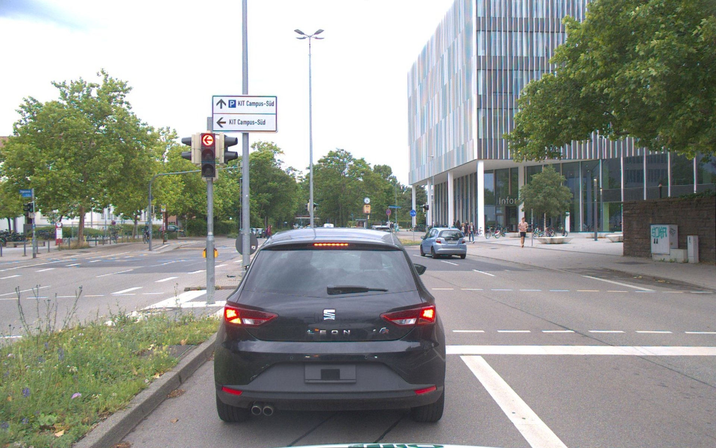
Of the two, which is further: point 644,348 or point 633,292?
point 633,292

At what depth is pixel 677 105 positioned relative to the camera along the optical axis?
1676 cm

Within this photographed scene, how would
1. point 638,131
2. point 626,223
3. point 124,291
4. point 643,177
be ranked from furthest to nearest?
point 643,177
point 626,223
point 638,131
point 124,291

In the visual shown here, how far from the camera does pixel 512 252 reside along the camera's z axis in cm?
3367

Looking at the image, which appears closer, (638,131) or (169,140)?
(638,131)

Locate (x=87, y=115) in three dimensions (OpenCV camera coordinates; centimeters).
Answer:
(-1981, -713, 4317)

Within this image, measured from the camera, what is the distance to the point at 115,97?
46547 mm

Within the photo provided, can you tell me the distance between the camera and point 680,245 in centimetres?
2310

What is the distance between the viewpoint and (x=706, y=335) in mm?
8381

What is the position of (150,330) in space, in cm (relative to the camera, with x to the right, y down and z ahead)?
(-252, 124, 711)

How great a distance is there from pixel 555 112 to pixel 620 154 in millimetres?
49587

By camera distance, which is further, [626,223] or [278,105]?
[626,223]

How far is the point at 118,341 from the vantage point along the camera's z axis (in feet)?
21.6

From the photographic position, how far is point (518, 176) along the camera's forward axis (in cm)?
7458

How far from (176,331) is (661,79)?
46.3 ft

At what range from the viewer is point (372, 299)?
13.0 ft

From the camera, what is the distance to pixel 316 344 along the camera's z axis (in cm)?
394

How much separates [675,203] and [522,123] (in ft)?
21.3

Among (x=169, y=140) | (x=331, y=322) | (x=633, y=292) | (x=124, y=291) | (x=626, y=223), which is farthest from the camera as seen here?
(x=169, y=140)

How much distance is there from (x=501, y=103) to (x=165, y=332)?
62952mm

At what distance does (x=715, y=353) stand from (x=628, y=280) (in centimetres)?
1120

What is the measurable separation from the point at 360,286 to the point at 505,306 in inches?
307

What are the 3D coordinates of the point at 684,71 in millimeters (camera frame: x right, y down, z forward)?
(8543, -3789, 16064)
